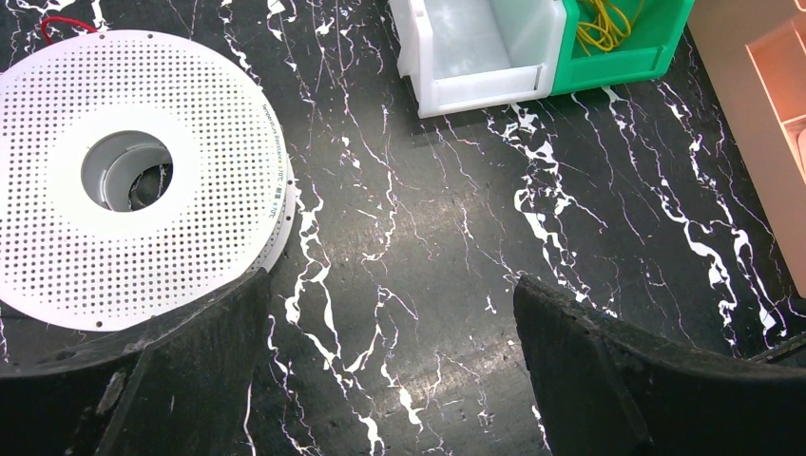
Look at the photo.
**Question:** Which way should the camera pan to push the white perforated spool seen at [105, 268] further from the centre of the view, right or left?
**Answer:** right

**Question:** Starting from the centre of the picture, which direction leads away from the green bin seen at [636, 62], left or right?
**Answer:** left

